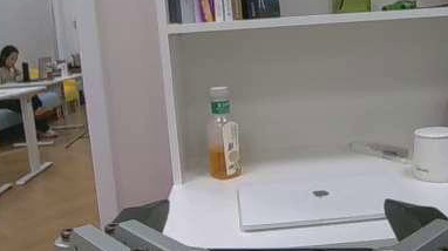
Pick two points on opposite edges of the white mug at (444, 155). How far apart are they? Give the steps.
Physical size ~ 10.6 cm
Opposite edges: (444, 127), (444, 181)
Apparent size = 181 - 127 = 54 px
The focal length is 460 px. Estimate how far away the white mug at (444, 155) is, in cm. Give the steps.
Depth = focal length * physical size / apparent size = 460 * 10.6 / 54 = 90.3 cm
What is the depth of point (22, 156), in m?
4.42
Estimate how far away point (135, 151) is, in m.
1.24
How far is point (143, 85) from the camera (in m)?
1.22
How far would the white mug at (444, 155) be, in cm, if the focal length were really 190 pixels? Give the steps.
Depth = focal length * physical size / apparent size = 190 * 10.6 / 54 = 37.3 cm
